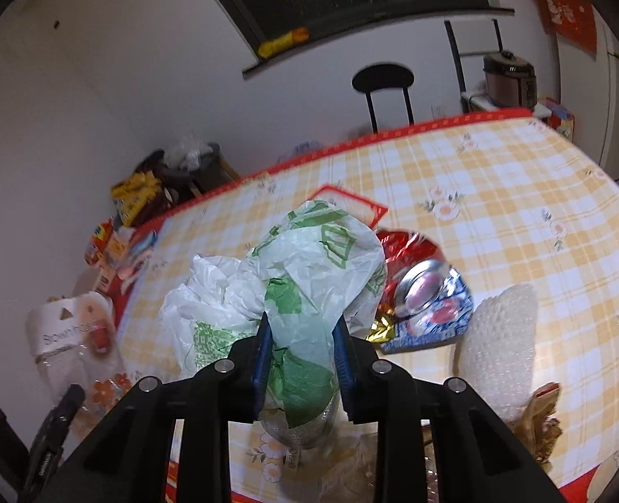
Prompt: Looking at this photo, would you say the surface at (202, 50) is nearer to the camera than the white bubble-wrap sheet @ (500, 342)? Return a boolean.
Response: false

Prompt: what is distance of the red-and-blue shiny foil packet @ (426, 304) to the camera
(Unit: cm) Reply in plain English.
Response: The distance from the camera to the red-and-blue shiny foil packet @ (426, 304) comes out to 23.0 cm.

Prompt: What distance separates the surface at (228, 391) from the camera? (Unit: cm) Reply in plain English.
Response: Along the camera's viewing axis, the surface at (228, 391) is 6.8 cm out.

